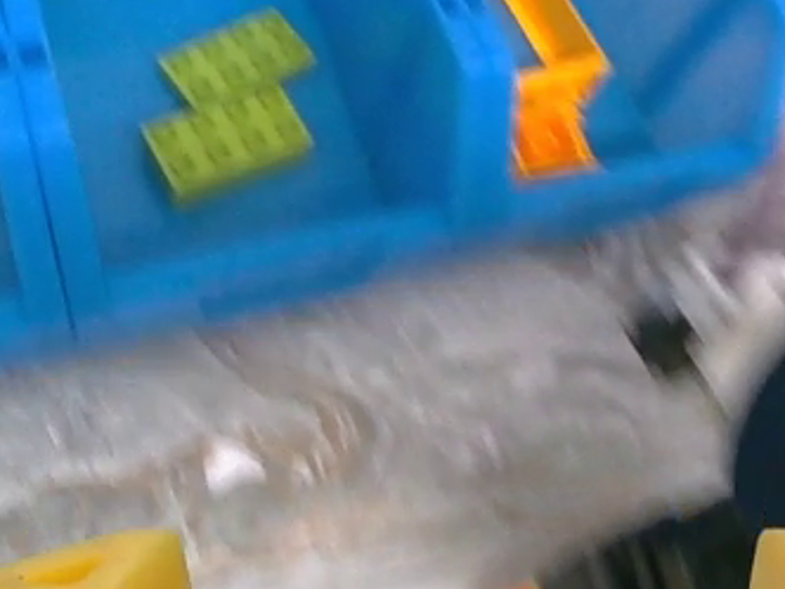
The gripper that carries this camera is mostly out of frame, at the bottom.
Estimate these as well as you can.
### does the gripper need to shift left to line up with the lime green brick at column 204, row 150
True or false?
True

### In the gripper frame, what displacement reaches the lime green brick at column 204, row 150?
10.9 cm left, 6.3 cm down, 29.1 cm forward

